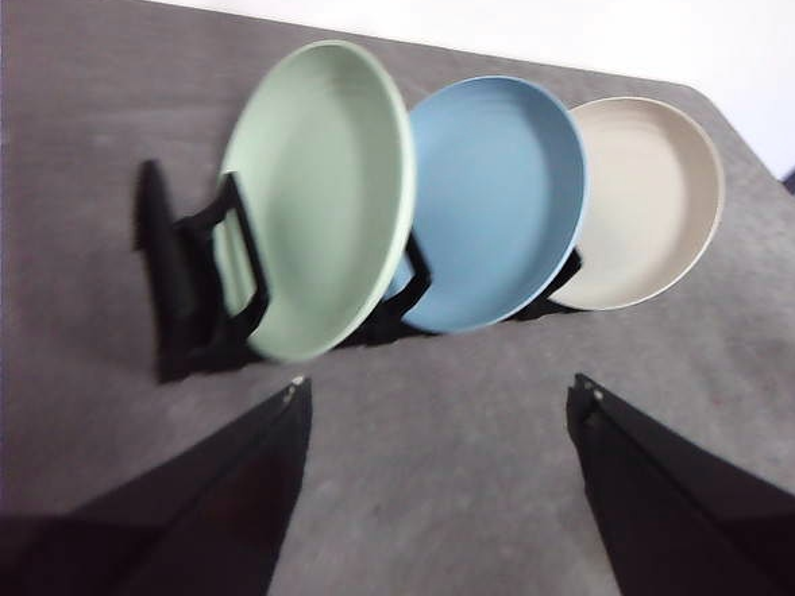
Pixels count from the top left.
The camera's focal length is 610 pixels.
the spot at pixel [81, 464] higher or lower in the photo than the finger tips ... Lower.
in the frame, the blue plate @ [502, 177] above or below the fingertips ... Above.
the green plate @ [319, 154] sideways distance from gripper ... Left: 8.5cm.
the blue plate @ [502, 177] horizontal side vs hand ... Right.
